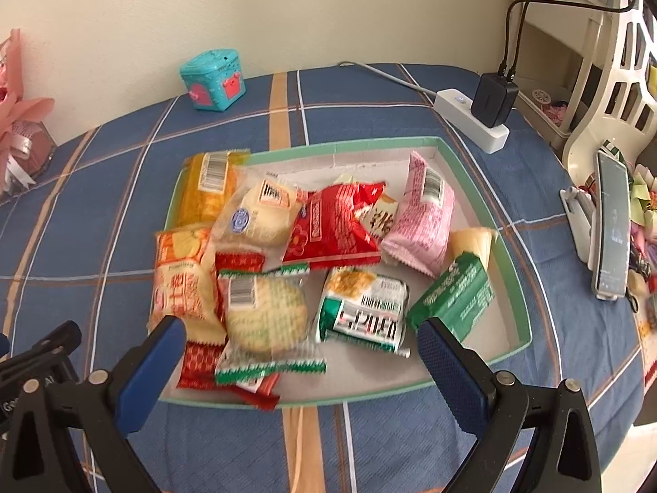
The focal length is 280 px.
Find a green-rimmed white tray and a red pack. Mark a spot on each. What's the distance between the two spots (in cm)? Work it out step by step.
Green-rimmed white tray: at (358, 372), depth ≈ 18.2 cm
Red pack: at (328, 234), depth ≈ 18.3 cm
Offset across the image ≈ 10.2 cm
Depth offset = 18.3 - 18.2 = 0.1 cm
Distance = sqrt(offset across the image^2 + depth offset^2) = sqrt(10.2^2 + 0.1^2) = 10.2 cm
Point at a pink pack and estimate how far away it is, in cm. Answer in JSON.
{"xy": [416, 241], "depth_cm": 19.1}
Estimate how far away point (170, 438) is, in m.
0.161
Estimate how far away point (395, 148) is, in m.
0.281
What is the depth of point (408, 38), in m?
0.404
